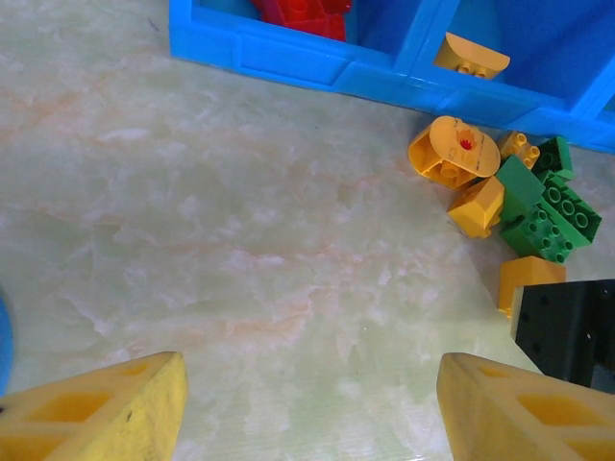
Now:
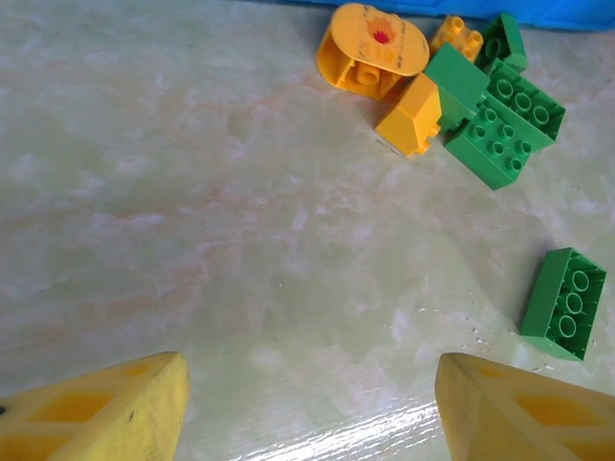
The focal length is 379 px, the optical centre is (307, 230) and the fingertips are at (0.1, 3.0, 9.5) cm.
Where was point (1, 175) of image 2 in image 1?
[172, 209]
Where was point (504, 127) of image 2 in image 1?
[552, 226]
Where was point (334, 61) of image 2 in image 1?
[423, 155]
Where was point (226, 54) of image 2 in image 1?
[341, 137]
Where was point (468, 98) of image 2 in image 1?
[526, 199]
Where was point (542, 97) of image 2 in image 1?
[583, 205]
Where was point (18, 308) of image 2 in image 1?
[172, 316]
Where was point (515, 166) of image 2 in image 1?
[558, 259]
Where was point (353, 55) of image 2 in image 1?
[444, 156]
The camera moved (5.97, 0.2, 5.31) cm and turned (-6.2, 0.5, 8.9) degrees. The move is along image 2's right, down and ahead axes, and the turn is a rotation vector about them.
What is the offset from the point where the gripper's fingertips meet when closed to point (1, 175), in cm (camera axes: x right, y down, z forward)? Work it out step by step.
Same point in image 1: (172, 209)
Lens distortion: small
Without the rotation = (172, 209) rotated by (6.2, -0.5, -8.9) degrees = (162, 189)
Shift in x = 162 - 1 = 161 px
Pixels from centre = 162 - 307 = -145 px
Depth = (focal length · move right - pixels from centre · move ahead) / shift = (379 · 5.97 - (-145) · 5.31) / 161 = (2262.63 - (-769.95)) / 161 = 3032.58 / 161 = 18.8 cm
Right of the camera ≈ -15.4 cm
Down from the camera ≈ -2.8 cm
From the fingertips = (right, down, depth) - fingertips = (-15.4, -2.8, 18.8) - (0.1, 3.0, 9.5) = (-15.5, -5.8, 9.3) cm
Is that point where the fingertips would close? no
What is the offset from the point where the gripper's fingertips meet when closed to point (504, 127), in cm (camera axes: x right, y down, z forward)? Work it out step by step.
Same point in image 1: (552, 226)
Lens distortion: small
Without the rotation = (552, 226) rotated by (6.2, -0.5, -8.9) degrees = (544, 147)
Shift in x = 544 - 504 = 40 px
Pixels from centre = 544 - 307 = 237 px
Depth = (focal length · move right - pixels from centre · move ahead) / shift = (379 · 5.97 - 237 · 5.31) / 40 = (2262.63 - 1258.47) / 40 = 1004.16 / 40 = 25.1 cm
Right of the camera = (x - centre x) · depth / focal length = (504 - 307) · 25.1 / 379 = 13.0 cm
Down from the camera = (y - centre y) · depth / focal length = (127 - 230) · 25.1 / 379 = -6.8 cm
From the fingertips = (right, down, depth) - fingertips = (13.0, -6.8, 25.1) - (0.1, 3.0, 9.5) = (12.9, -9.8, 15.6) cm
Is that point where the fingertips would close? no
